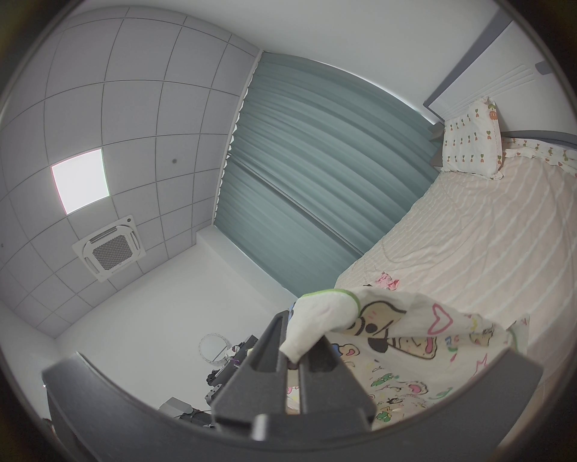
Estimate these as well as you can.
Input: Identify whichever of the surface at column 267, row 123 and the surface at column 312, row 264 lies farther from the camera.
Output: The surface at column 312, row 264
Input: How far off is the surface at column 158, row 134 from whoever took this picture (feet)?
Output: Around 4.0 feet
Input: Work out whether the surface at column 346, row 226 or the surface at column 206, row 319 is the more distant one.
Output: The surface at column 206, row 319
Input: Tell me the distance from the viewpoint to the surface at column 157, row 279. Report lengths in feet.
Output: Around 7.6 feet
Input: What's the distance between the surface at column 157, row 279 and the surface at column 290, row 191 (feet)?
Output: Around 9.5 feet
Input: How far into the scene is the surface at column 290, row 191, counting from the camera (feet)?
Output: Around 6.7 feet
